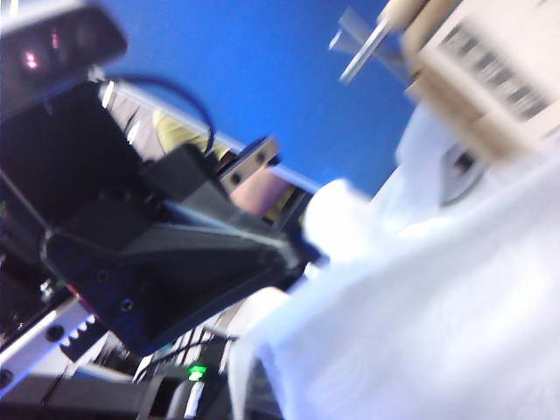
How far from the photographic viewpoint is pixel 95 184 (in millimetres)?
164

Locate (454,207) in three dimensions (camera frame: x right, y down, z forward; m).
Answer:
(0.145, -0.001, 0.342)

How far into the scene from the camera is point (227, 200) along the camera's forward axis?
0.142 metres

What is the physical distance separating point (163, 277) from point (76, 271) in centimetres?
3.0

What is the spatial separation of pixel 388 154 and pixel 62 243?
383 millimetres

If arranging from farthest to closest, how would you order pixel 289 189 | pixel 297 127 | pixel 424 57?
pixel 289 189 > pixel 297 127 > pixel 424 57

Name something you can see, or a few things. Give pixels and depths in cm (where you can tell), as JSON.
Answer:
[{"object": "tissue", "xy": [420, 314]}, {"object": "barcode label", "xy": [489, 70], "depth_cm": 20.2}]

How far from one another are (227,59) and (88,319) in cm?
32.4

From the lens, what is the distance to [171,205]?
15.7cm

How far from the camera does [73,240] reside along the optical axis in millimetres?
140

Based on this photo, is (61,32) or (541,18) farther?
(541,18)

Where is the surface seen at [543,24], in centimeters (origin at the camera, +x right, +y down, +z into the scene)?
(11.5, -8.2, 17.7)

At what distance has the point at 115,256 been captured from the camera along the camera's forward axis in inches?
5.39

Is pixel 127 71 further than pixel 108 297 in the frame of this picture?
Yes

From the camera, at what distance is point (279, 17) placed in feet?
1.276

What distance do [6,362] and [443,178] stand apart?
1.115 feet

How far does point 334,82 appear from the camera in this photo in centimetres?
41.8

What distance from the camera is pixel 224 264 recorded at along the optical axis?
131mm
